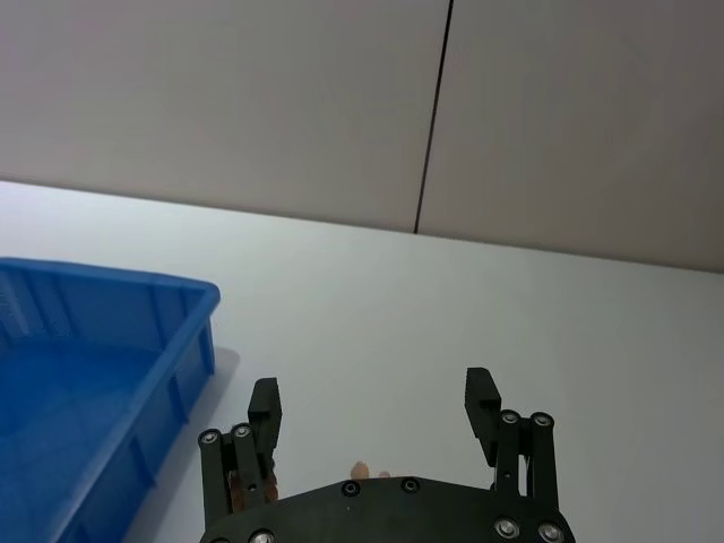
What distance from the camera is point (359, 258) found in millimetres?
496

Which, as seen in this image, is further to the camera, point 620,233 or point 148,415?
point 620,233

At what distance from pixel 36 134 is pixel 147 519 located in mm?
516

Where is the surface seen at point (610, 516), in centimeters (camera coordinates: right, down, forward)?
(15.6, 15.3, 27.6)

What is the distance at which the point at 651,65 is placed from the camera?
41.9 cm

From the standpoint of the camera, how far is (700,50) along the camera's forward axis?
1.330ft

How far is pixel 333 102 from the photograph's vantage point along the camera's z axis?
487 mm

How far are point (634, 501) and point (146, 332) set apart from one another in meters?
0.364

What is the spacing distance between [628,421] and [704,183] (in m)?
0.297

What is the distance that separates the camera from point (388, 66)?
0.459 metres

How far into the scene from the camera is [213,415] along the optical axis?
0.315 meters

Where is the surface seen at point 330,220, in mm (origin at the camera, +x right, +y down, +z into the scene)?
(-38, -66, 571)

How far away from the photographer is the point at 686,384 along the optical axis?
0.375m

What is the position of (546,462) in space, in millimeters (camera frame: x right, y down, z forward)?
(59, 60, 139)

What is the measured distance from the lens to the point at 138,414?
0.760 ft

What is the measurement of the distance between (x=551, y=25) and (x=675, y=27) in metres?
0.107

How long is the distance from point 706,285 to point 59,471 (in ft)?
2.036

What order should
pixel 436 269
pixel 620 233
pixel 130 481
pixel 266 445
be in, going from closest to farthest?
1. pixel 266 445
2. pixel 130 481
3. pixel 436 269
4. pixel 620 233

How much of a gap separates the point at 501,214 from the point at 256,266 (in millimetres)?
296

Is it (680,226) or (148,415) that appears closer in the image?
(148,415)

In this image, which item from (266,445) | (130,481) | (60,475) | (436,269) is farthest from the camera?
(436,269)

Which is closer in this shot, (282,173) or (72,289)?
(72,289)

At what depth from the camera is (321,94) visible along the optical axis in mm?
484
